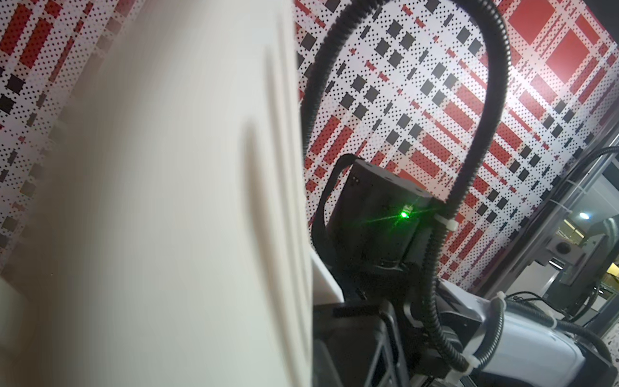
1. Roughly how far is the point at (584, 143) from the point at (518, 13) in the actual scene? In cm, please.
29.9 centimeters
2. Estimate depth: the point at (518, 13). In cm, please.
58.2 centimeters
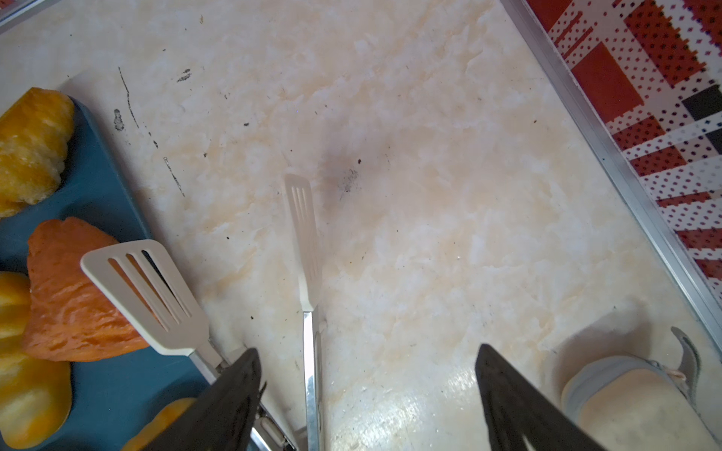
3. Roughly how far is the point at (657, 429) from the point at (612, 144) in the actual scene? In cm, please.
23.4 centimeters
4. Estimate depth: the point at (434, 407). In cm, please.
20.5 centimeters
